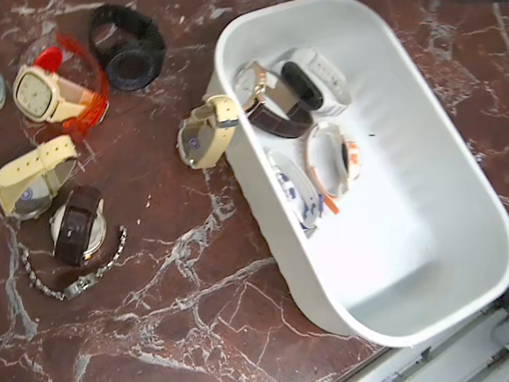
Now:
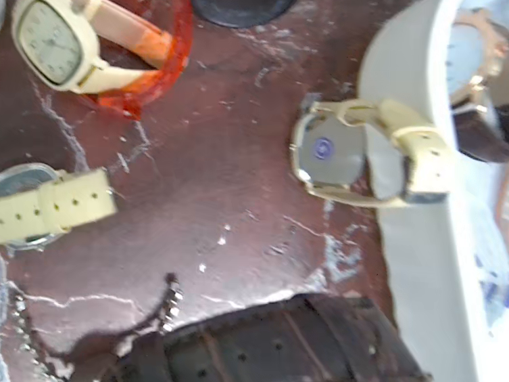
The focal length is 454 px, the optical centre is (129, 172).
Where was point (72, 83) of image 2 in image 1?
[47, 115]
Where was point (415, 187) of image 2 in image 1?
[220, 119]
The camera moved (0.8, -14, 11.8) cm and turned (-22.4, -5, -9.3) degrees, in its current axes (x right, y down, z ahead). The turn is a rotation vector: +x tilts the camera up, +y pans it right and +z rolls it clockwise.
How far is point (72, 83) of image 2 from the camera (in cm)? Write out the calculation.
Same point in image 1: (47, 115)
Lens distortion: small, but non-square pixels can throw off triangulation
Depth by eye ≈ 17.8 cm
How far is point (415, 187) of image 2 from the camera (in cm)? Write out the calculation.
Same point in image 1: (220, 119)
Lens distortion: small
Corrected for the turn = (220, 119) rotated by (22.4, 5, 9.3) degrees = (302, -61)
Parallax in y = -61 - 187 = -248 px
Pixels from centre = -61 - 172 = -233 px
Depth = (focal length · move down - pixels from centre · move ahead) / parallax = (454 · (-14) - (-233) · 11.8) / (-248) = (-6356 - (-2749.4)) / (-248) = -3606.6 / (-248) = 14.5 cm
